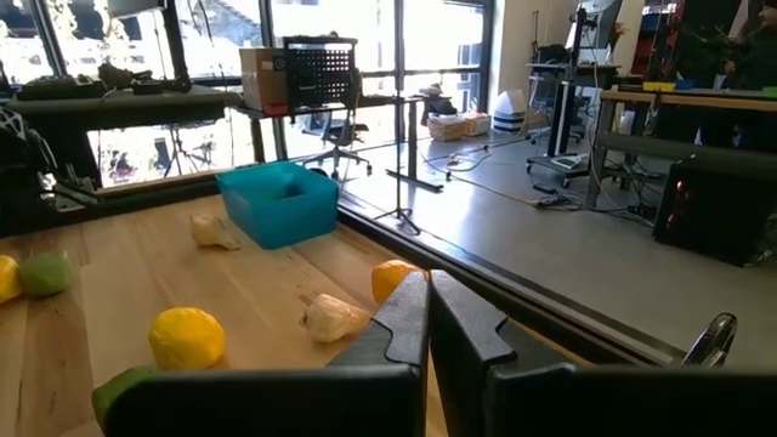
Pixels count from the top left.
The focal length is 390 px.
finger-to-yellow lemon seen at (187, 340) gap: 26.2 cm
gripper tip distance to the blue basket seen at (295, 204): 41.2 cm
